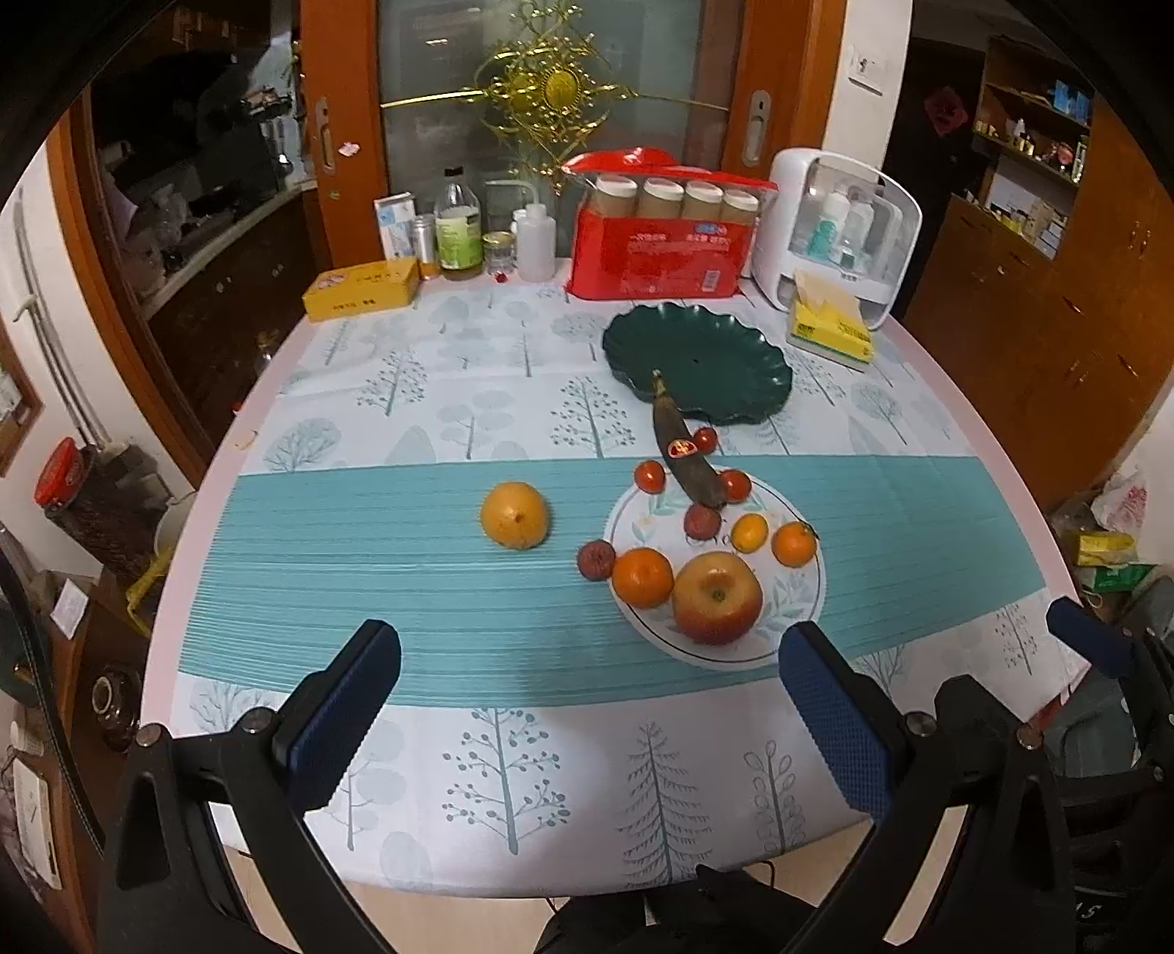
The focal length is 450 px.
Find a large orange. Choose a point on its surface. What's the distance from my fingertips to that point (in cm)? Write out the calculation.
Where the fingertips would meet: at (583, 615), depth ≈ 13.1 cm
Large orange: at (642, 577), depth ≈ 31.8 cm
Forward = object depth − fingertip depth = 31.8 − 13.1 = 18.7 cm
Right of the fingertips ≈ 4.2 cm
Down from the fingertips ≈ 2.3 cm
Total distance = √(forward² + right² + down²) = √(18.7² + 4.2² + 2.3²) = 19.3 cm
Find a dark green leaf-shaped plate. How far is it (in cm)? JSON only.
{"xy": [723, 372], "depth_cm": 52.8}
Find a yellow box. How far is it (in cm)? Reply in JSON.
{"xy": [373, 286], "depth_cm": 57.4}
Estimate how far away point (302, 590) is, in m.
0.32
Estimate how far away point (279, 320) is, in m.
1.49
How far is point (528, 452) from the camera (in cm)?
43.3
